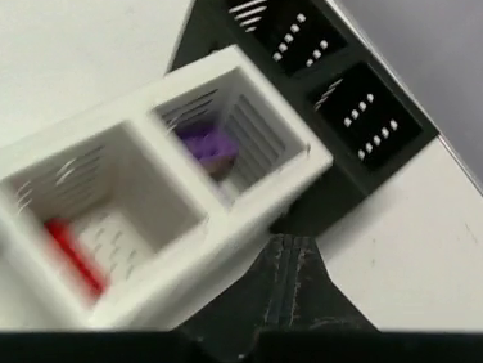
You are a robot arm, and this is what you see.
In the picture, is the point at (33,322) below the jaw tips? yes
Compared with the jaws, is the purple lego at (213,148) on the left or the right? left
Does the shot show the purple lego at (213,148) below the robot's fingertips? no
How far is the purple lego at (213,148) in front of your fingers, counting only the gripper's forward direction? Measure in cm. 18.3
